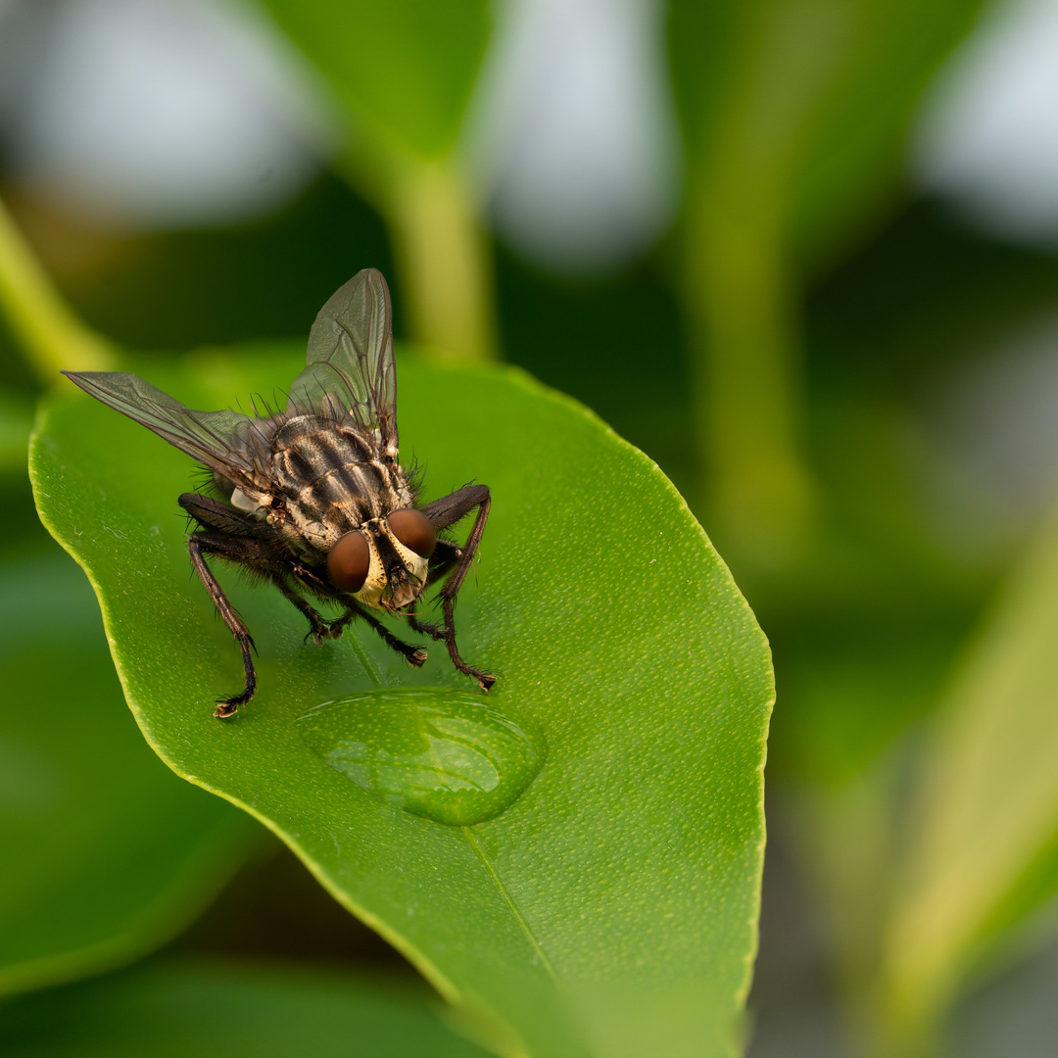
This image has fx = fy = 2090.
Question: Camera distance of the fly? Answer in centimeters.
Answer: 5.3

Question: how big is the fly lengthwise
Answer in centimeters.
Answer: 1.2

